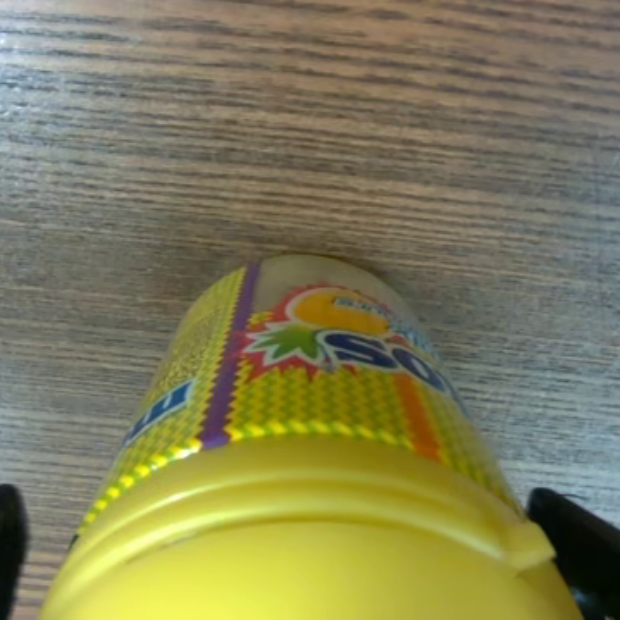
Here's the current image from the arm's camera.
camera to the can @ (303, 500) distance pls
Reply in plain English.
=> The can @ (303, 500) appears at a camera distance of 57 millimetres.
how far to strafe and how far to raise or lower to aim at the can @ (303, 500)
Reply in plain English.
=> For the TCP to aim directly at the can @ (303, 500), the required in-plane correction is 3 millimetres to the right and 29 millimetres up.
